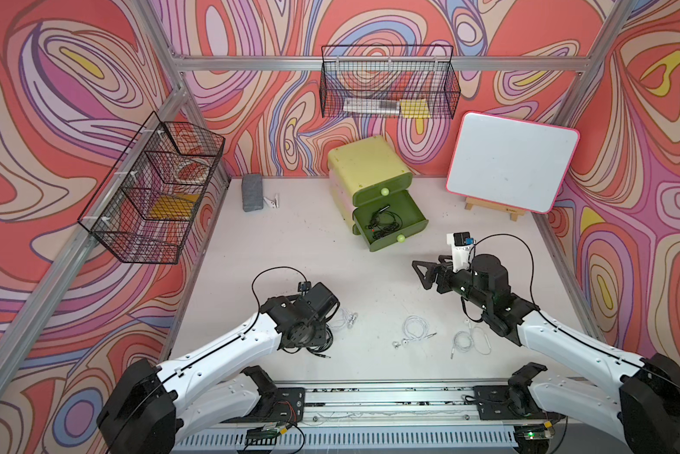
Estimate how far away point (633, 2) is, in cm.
77.2
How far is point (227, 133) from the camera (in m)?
1.106
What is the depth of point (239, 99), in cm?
101.3
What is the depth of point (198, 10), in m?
0.815
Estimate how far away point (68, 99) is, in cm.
60.1
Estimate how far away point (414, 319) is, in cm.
87.7
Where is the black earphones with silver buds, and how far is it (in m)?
(380, 230), 0.960 m
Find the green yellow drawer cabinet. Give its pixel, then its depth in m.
(369, 182), 0.907 m
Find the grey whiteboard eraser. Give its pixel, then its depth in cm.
(252, 186), 116.2 cm
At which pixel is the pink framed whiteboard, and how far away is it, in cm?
(510, 161), 103.2 cm
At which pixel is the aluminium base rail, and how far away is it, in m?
(337, 419), 0.734 m
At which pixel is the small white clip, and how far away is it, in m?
(273, 203), 1.113 m
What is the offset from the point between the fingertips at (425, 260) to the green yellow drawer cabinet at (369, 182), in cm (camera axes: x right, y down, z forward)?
-14.8, -21.2, 7.0
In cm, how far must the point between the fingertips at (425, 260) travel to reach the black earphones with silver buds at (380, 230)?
18.2
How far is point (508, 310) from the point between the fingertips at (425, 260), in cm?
25.1
